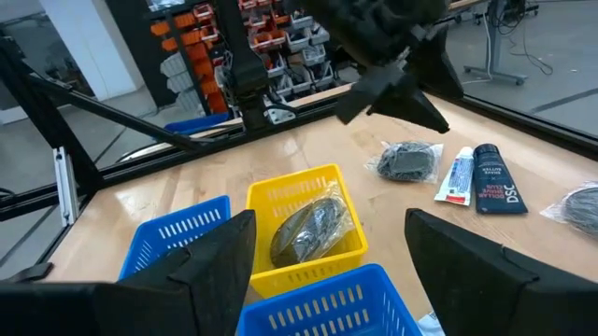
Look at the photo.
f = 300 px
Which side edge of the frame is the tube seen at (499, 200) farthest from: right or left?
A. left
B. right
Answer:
A. left
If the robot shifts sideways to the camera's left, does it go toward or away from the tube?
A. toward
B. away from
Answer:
B. away from
